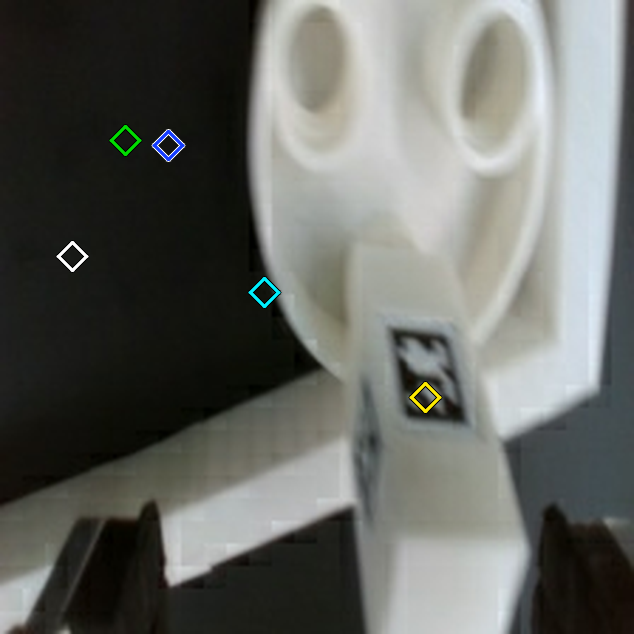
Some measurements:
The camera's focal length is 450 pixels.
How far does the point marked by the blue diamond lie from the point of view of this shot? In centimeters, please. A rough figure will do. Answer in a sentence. The camera is separated from the point marked by the blue diamond by 17 cm.
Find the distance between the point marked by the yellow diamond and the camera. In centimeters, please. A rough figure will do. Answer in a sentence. The estimated depth of the point marked by the yellow diamond from the camera is 13 cm.
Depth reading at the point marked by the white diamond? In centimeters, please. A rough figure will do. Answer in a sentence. In this image, the depth of the point marked by the white diamond is roughly 17 cm.
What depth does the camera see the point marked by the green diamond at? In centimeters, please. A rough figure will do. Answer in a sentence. The distance from the camera to the point marked by the green diamond is 16 cm.
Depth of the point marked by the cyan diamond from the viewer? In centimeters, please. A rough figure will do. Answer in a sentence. Relative to the camera, the point marked by the cyan diamond sits at a depth of 19 cm.
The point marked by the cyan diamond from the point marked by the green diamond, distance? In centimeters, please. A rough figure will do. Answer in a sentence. Between the point marked by the cyan diamond and the point marked by the green diamond, the distance is 6 cm.
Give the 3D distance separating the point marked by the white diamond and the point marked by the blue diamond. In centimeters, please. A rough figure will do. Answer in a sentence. The Euclidean distance from the point marked by the white diamond to the point marked by the blue diamond measures 5 cm.
